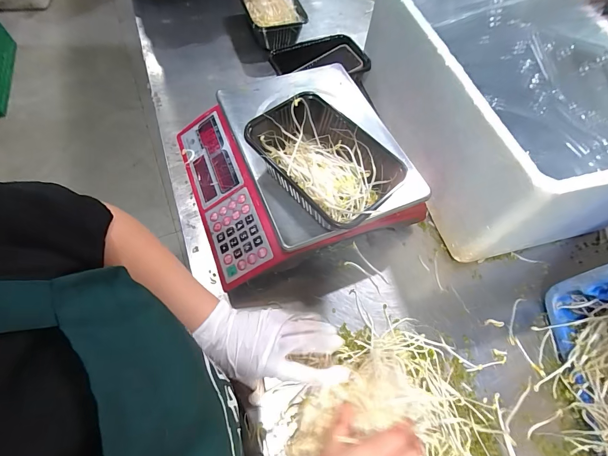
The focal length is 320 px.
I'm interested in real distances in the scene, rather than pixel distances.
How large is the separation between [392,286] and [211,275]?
10.69 inches

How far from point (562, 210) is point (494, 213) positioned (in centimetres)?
7.1

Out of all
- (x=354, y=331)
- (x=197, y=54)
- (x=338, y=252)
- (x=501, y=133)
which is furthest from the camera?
(x=197, y=54)

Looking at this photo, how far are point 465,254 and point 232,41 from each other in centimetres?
65.2

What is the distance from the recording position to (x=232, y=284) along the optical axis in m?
0.424

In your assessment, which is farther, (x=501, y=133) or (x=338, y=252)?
(x=338, y=252)

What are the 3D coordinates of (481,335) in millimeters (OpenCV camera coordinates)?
(254, 154, 454)

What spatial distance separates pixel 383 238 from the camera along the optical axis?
52.2cm

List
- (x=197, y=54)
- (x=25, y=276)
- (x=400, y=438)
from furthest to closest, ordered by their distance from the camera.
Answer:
1. (x=197, y=54)
2. (x=400, y=438)
3. (x=25, y=276)

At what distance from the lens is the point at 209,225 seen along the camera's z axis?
0.465m

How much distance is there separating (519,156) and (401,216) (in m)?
0.151

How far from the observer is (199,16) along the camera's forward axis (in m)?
0.838

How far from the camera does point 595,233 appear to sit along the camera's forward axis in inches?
21.36

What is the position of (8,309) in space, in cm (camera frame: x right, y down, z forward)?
(-16.4, 4.5, 17.6)

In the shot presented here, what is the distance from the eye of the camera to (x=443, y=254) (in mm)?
513

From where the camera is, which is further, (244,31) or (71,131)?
(71,131)

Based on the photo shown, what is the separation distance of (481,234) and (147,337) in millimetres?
412

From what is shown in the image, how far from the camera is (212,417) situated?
0.740 feet

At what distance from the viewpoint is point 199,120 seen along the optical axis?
53.0 cm

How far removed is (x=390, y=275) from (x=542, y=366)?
0.233m

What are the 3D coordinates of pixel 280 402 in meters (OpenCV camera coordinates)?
(-0.029, 0.218, 0.397)

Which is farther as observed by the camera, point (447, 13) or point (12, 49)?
point (12, 49)

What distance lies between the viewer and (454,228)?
48.3cm
